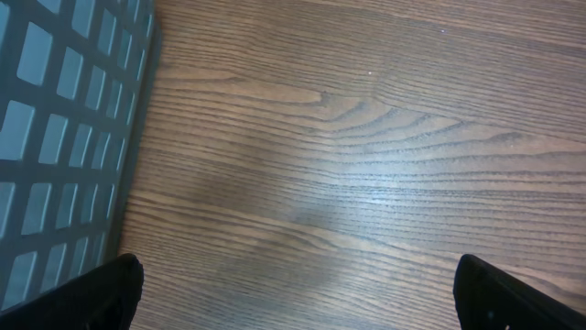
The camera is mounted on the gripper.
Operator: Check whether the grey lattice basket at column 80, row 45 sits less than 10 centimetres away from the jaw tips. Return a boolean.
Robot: False
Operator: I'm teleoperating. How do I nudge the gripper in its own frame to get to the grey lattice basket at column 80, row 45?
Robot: Left 11.8 centimetres; up 6.0 centimetres; forward 10.4 centimetres
